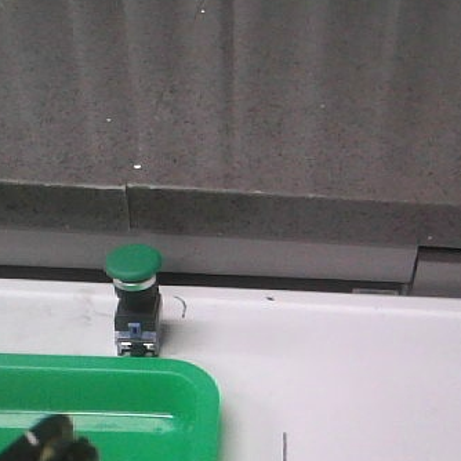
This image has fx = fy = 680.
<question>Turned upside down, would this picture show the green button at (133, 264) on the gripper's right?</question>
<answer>yes</answer>
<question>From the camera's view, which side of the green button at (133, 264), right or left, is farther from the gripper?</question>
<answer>left</answer>
